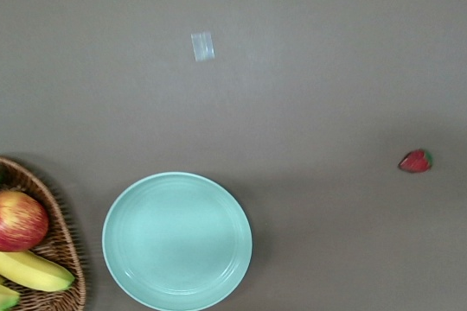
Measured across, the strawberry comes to 38mm.
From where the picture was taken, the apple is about 380mm away.
